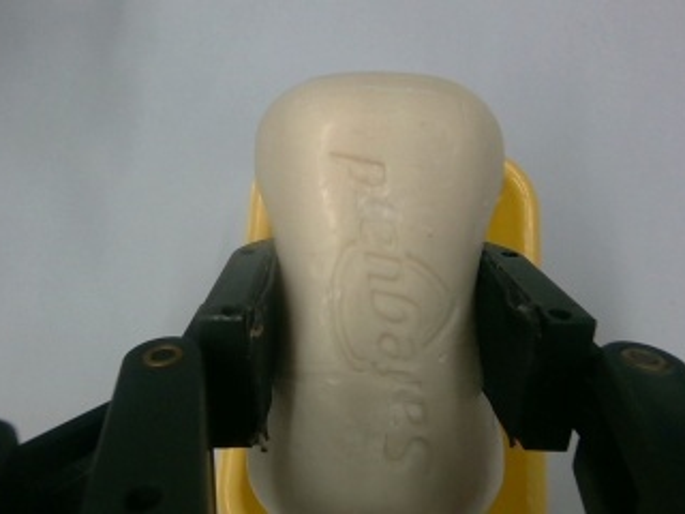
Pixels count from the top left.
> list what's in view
soap bar, yellow tray, gripper fingers, pale surface
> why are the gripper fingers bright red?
They aren't red, they're black.
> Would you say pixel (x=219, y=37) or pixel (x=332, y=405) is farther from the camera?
pixel (x=219, y=37)
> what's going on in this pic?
A black two-fingered gripper is positioned around an off-white bar of soap over a yellow tray on a pale surface.
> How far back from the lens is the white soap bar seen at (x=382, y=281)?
about 0.070 meters
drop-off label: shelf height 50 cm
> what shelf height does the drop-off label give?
50 cm
